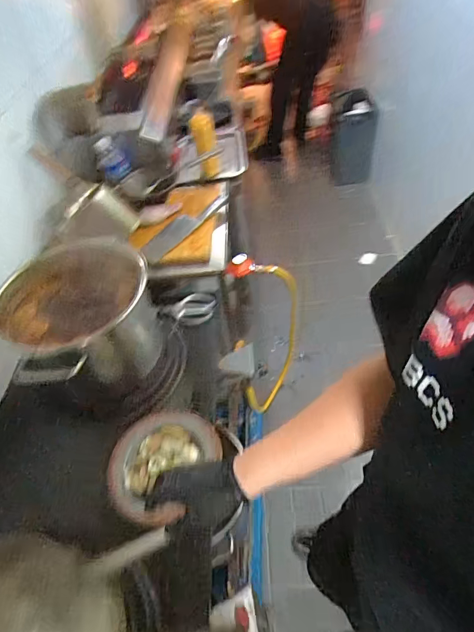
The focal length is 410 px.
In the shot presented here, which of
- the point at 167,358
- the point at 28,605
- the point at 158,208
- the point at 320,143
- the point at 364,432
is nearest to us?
the point at 364,432

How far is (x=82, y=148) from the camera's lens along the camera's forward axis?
1220 millimetres

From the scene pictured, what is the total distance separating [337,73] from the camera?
2.447m

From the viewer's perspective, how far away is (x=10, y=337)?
0.754m

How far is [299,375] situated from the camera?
170.2 centimetres

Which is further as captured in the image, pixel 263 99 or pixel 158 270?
pixel 263 99

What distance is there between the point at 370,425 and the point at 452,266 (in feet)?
0.697

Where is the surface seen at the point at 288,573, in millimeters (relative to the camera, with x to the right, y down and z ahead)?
(157, 780, 1249)

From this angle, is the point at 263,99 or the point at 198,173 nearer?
the point at 198,173

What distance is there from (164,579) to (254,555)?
19.30 inches

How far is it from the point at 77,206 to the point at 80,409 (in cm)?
61.3

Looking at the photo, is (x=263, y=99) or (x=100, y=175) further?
(x=263, y=99)

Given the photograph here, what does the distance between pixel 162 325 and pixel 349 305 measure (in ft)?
3.730

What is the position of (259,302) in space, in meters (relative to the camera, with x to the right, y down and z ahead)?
(0.095, -0.059, 1.766)

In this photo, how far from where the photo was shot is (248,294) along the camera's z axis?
1715 mm

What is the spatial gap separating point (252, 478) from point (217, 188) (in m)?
1.101

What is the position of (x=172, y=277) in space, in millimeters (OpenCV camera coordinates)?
(-172, -103, 1106)

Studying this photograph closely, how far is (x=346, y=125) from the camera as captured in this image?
222.8 cm

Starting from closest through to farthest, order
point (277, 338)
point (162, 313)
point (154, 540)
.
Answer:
point (154, 540), point (162, 313), point (277, 338)

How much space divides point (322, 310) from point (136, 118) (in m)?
1.094

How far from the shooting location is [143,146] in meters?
1.237

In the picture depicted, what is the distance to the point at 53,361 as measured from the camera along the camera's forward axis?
2.416 feet

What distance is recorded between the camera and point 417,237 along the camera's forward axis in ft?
6.796
